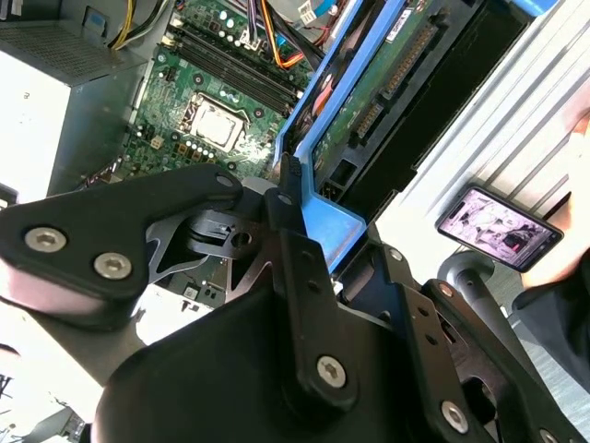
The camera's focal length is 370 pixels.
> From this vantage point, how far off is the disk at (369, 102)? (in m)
0.122m
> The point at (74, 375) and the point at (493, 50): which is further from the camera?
the point at (493, 50)
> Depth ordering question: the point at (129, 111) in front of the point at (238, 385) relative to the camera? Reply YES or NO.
NO
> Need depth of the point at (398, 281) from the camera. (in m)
0.111m
